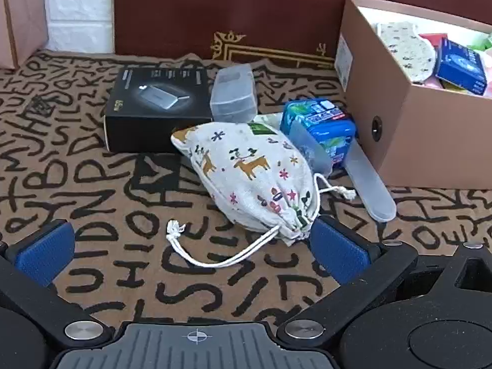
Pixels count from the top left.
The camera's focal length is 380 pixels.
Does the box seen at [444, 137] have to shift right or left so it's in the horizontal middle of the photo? Left
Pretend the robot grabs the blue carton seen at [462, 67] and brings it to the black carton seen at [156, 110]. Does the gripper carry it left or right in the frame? Left
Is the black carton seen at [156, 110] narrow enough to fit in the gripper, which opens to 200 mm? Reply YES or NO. YES
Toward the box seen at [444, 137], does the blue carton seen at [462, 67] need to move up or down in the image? Down
